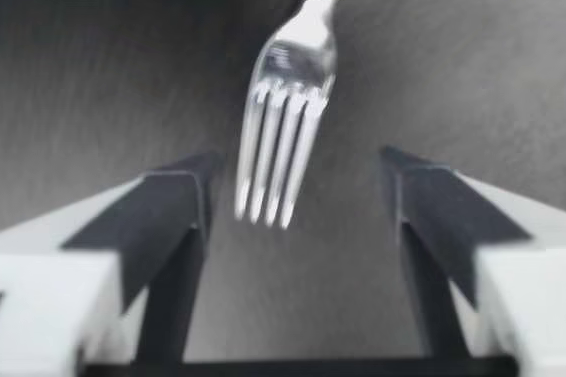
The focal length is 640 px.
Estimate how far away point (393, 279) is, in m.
0.26
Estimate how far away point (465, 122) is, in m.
0.23
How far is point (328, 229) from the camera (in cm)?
24.3
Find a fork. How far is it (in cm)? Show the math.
Position in the image: (293, 76)
Opposite edges: (264, 46), (335, 66)
Size in pixels = sqrt((335 - 264)^2 + (66 - 46)^2) = 74 px
Physical size ≈ 2.5 cm
Distance from the camera = focal length * physical size / size in pixels = 640 * 2.5 / 74 = 21.6 cm
